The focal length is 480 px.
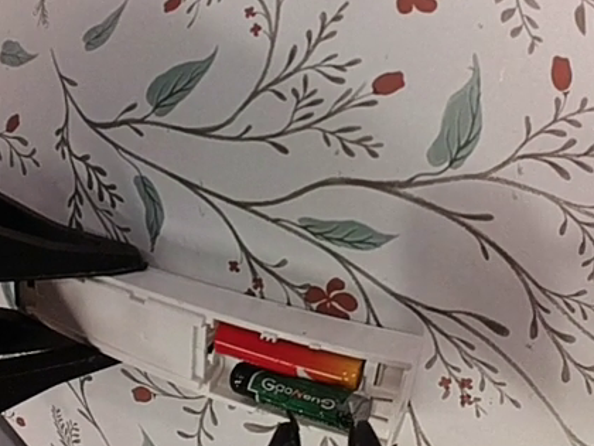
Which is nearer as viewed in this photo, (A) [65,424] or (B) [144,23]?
(B) [144,23]

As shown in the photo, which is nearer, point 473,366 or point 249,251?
point 473,366

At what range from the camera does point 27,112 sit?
18.9 cm

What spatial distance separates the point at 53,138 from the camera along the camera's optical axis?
0.600 feet

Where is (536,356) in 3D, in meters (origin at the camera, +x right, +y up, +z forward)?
(0.068, -0.039, 0.124)

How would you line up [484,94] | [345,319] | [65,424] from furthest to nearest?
[65,424], [345,319], [484,94]

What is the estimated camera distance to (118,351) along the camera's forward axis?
149 millimetres

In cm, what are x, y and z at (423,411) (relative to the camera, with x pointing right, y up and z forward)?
(3.8, -5.8, 13.8)

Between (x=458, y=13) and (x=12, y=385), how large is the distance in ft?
0.59

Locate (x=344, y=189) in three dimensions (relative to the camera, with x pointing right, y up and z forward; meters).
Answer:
(0.014, 0.010, 0.140)

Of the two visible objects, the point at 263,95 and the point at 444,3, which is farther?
the point at 263,95

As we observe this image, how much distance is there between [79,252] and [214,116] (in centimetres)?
6.2

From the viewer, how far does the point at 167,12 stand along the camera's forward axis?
0.512 feet

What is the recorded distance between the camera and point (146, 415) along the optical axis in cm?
18.0

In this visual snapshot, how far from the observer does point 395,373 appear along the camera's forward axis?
0.417 ft

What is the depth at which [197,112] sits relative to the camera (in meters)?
0.15

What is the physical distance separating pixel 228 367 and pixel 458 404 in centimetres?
7.1

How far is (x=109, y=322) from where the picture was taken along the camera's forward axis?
0.15 m

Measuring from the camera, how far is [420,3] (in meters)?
0.12

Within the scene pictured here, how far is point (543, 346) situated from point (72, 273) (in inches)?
5.67

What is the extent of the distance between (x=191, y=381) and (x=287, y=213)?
60mm

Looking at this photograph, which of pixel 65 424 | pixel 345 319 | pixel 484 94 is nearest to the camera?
pixel 484 94

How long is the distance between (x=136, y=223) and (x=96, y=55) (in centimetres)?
6.7
